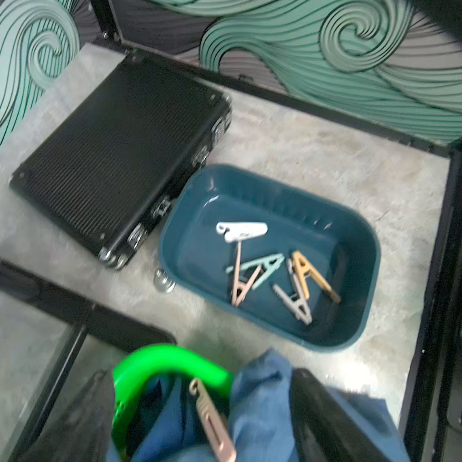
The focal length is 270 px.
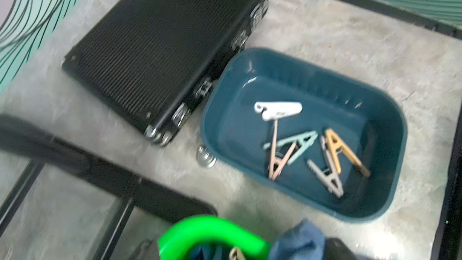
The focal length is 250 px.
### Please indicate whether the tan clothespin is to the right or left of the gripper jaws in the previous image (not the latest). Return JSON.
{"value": "right"}

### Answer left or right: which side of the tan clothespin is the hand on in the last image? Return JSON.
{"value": "left"}

